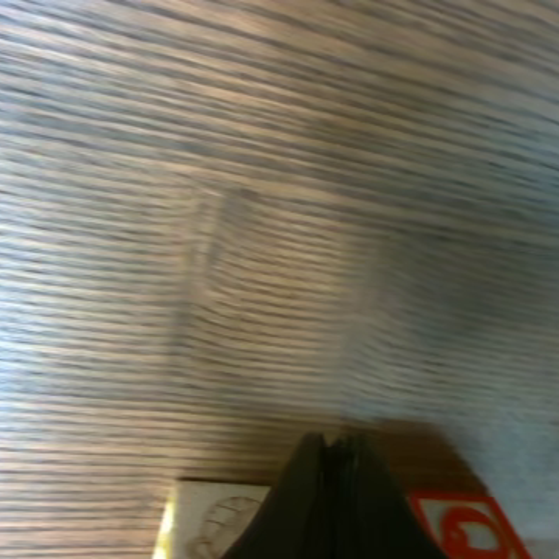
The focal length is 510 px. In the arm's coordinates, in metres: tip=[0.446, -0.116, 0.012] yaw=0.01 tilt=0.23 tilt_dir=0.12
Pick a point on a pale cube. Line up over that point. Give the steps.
Pale cube: at (208, 520)
Spot straight below the gripper: (314, 384)
Gap right in the image ≈ -0.026 m
Gap up in the image ≈ -0.026 m
Image right, in the arm's axes = (cos(yaw), sin(yaw)) = (cos(0.01), sin(0.01)) = (1.000, 0.010)
Image up, in the arm's axes = (-sin(yaw), cos(yaw)) = (-0.010, 1.000)
Move = gap right · image right + gap up · image up = -0.026 · (1.000, 0.010) + (-0.026) · (-0.010, 1.000) = (-0.026, -0.026) m
Goal = tip + move = (0.446, -0.116) + (-0.026, -0.026) = (0.420, -0.142) m
Length of the move = √((-0.026)² + (-0.026)²) = 0.037 m
Already lined up (within 0.02 m)? 0.037 ≥ 0.02, so no
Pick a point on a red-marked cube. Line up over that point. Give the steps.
Red-marked cube: at (474, 527)
Spot straight below the gripper: (314, 384)
Gap right in the image ≈ 0.041 m
Gap up in the image ≈ -0.045 m
Image right, in the arm's axes = (cos(yaw), sin(yaw)) = (cos(0.01), sin(0.01)) = (1.000, 0.010)
Image up, in the arm's axes = (-sin(yaw), cos(yaw)) = (-0.010, 1.000)
Move = gap right · image right + gap up · image up = 0.041 · (1.000, 0.010) + (-0.045) · (-0.010, 1.000) = (0.041, -0.045) m
Goal = tip + move = (0.446, -0.116) + (0.041, -0.045) = (0.487, -0.161) m
Length of the move = √(0.041² + (-0.045)²) = 0.061 m
Already lined up (within 0.02 m)? 0.061 ≥ 0.02, so no
